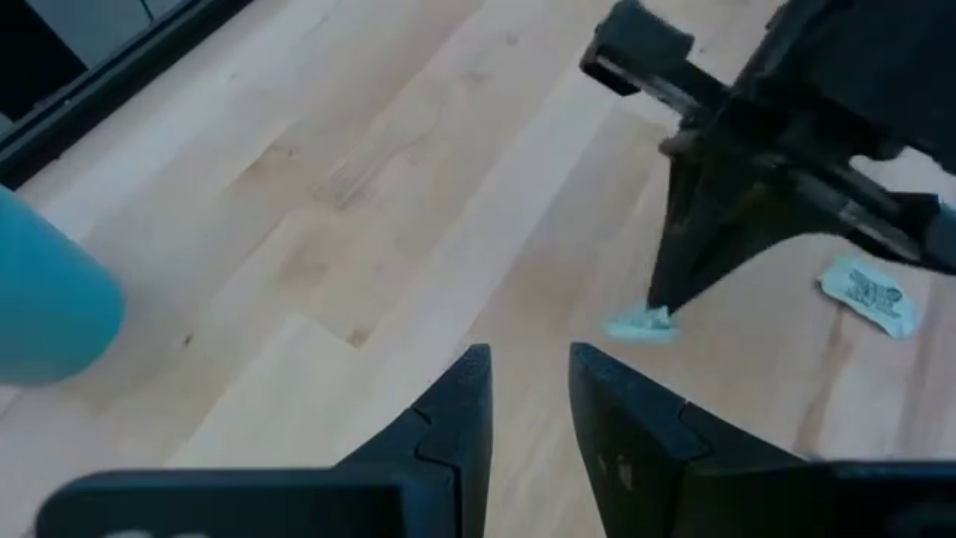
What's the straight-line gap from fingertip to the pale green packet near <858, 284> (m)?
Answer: 0.291 meters.
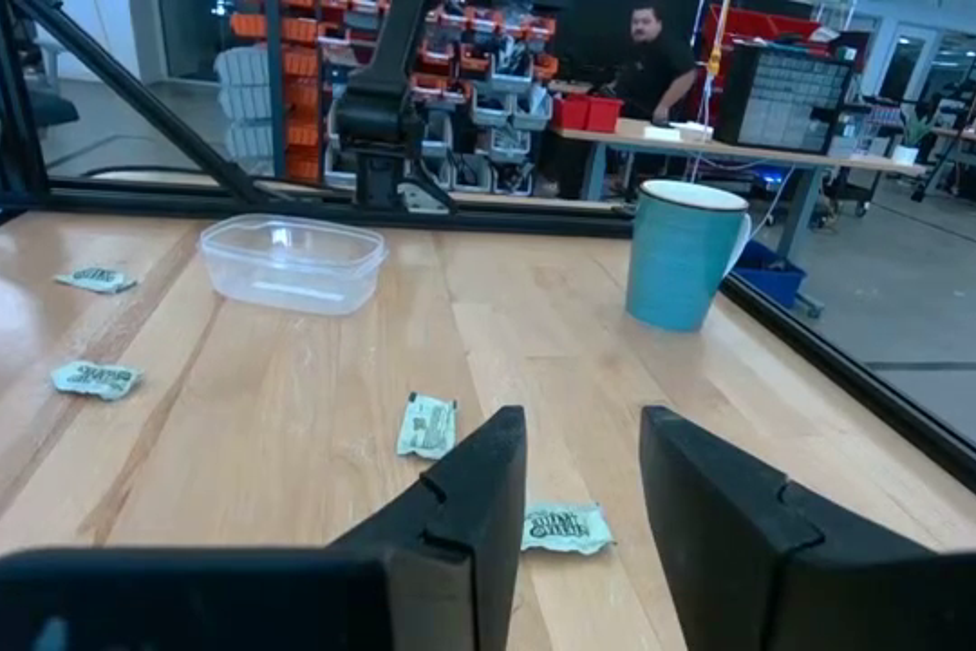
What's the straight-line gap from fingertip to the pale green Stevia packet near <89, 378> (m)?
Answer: 0.371 meters.
